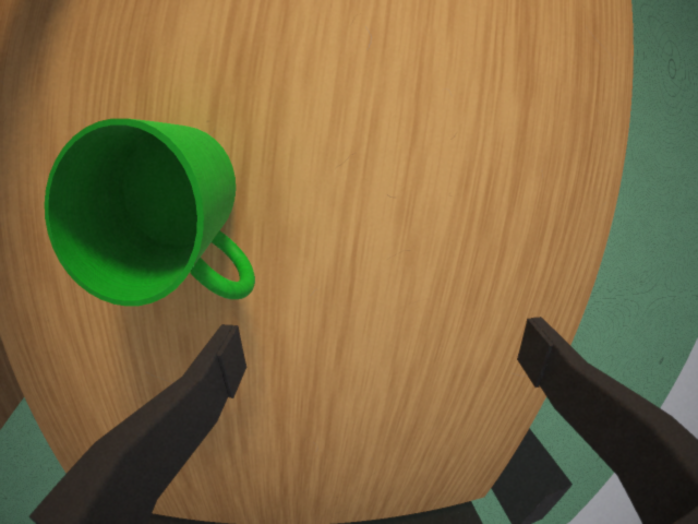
dist the mug at column 143, row 211 to the spot at pixel column 279, row 1	17.9 cm
camera-to-mug at column 143, row 211 distance	21.3 cm
closest between the spot at pixel column 418, row 490 and the spot at pixel column 398, row 297	the spot at pixel column 398, row 297
the spot at pixel column 398, row 297 / the spot at pixel column 541, row 516 distance	166.8 cm
the spot at pixel column 541, row 516 camera distance	108.6 cm
depth of the spot at pixel column 63, row 394	25.4 cm
depth of the spot at pixel column 675, row 143	135.3 cm
depth of the spot at pixel column 510, row 445	40.1 cm
